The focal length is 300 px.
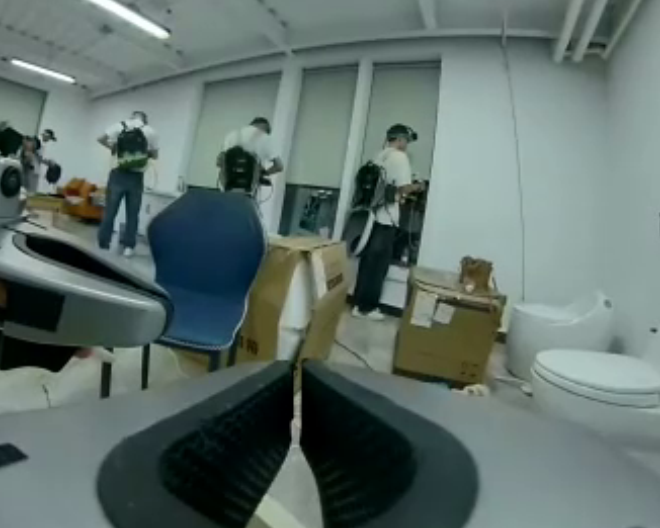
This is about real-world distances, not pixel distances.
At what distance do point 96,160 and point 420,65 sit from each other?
6383mm

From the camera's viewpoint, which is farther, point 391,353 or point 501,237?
point 501,237

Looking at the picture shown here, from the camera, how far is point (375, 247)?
2655mm

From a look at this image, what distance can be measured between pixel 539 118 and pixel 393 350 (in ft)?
7.914

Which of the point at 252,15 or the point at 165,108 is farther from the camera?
the point at 165,108

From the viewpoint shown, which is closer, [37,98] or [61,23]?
[61,23]

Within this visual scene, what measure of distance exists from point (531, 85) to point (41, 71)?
24.312 feet

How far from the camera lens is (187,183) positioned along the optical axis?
13.947 ft

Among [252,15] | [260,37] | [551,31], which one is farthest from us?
[260,37]

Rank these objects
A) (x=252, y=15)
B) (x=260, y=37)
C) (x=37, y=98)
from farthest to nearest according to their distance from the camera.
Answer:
(x=37, y=98) → (x=260, y=37) → (x=252, y=15)

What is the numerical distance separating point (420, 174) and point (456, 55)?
4.360 ft

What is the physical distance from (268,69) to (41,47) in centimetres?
419.8

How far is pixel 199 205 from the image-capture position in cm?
115.1

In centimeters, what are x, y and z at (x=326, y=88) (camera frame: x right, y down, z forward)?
(-0.6, -213.3, 334.1)

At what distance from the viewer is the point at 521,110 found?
2.412m

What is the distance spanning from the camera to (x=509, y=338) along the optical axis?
2.048 m

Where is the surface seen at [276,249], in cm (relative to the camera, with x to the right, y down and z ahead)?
(-22.4, -5.6, 127.1)

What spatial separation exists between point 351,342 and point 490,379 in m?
0.952

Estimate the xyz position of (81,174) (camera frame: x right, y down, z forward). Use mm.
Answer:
(-5253, -1725, 5104)

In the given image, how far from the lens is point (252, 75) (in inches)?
145.27

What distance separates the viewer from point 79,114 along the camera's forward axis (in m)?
4.723

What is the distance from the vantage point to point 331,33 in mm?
2913

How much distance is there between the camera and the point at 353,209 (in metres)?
2.786
